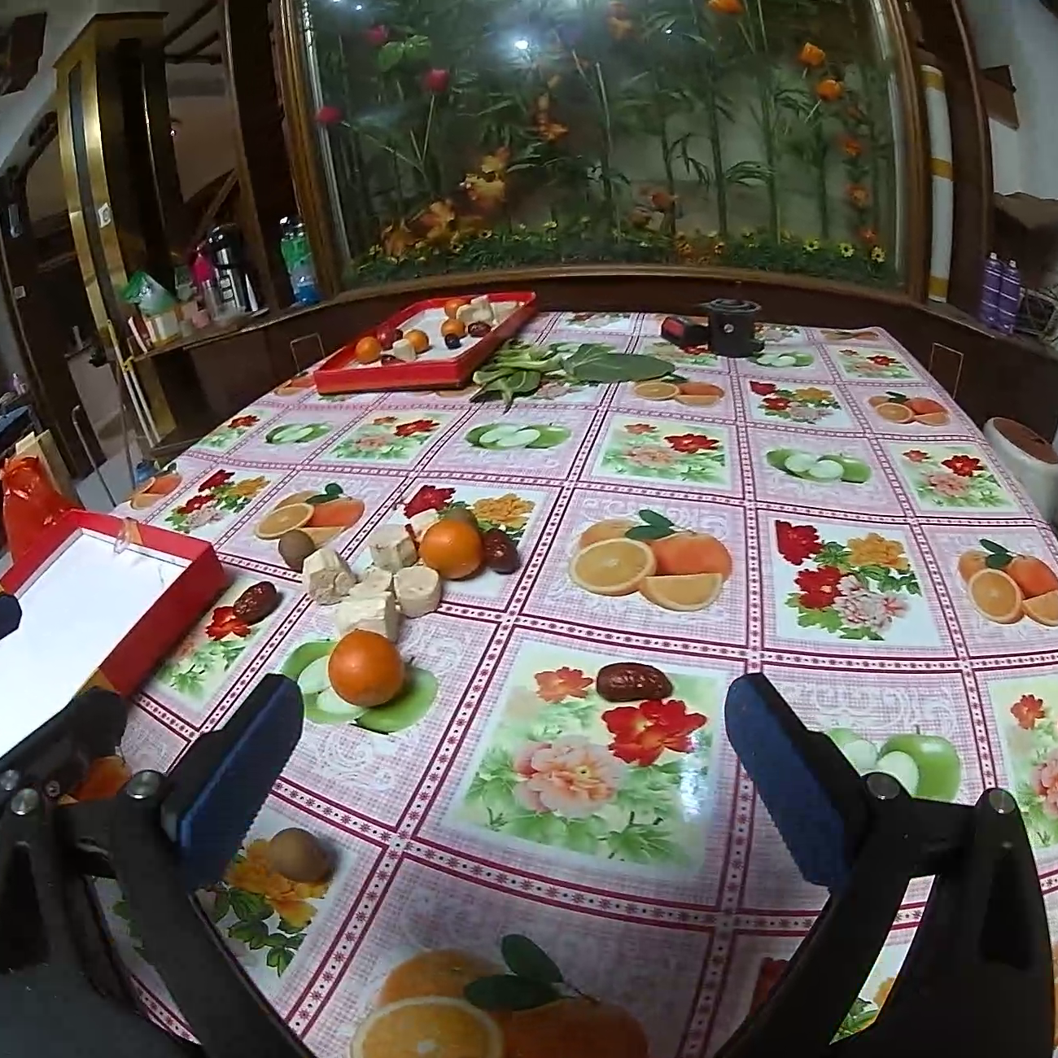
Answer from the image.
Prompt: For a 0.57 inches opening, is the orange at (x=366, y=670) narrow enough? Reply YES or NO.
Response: NO

